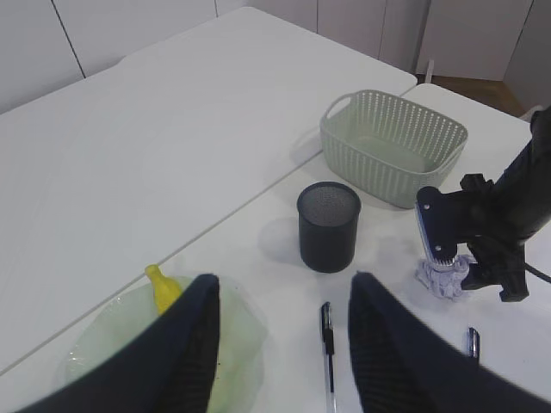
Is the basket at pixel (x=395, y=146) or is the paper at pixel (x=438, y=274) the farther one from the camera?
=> The basket.
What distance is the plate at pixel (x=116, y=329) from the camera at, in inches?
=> 20.5 in.
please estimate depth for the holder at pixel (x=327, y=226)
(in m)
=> 0.523 m.
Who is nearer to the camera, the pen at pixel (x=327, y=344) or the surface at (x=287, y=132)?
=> The pen at pixel (x=327, y=344).
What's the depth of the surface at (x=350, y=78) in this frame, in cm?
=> 93.5 cm.
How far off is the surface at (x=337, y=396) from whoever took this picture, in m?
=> 0.483 m.
